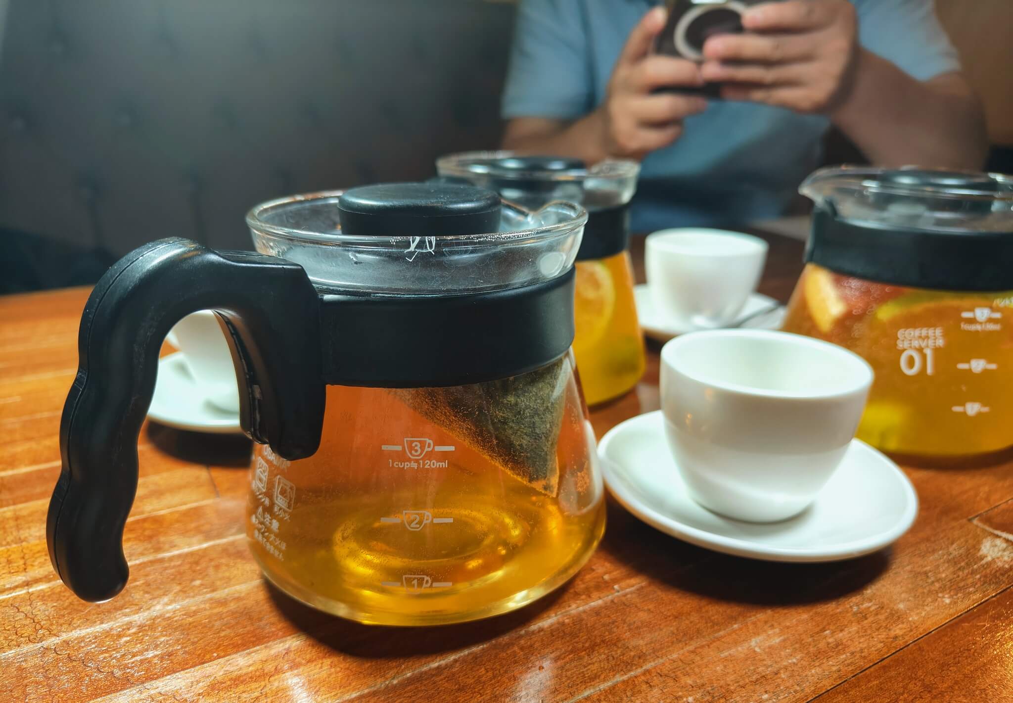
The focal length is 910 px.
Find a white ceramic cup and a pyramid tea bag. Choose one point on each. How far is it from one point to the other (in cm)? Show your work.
White ceramic cup: at (759, 416), depth ≈ 29.8 cm
Pyramid tea bag: at (505, 419), depth ≈ 27.6 cm
Gap in the image plane ≈ 8.3 cm
Depth gap = 29.8 − 27.6 = 2.2 cm
Total distance = √(gap in the image plane² + depth gap²) = √(8.3² + 2.2²) = 8.6 cm
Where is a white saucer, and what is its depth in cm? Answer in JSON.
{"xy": [798, 538], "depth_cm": 31.8}
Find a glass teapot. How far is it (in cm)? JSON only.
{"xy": [360, 402], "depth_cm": 27.2}
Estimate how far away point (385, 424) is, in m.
0.273
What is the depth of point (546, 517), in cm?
29.1
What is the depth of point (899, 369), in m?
0.372
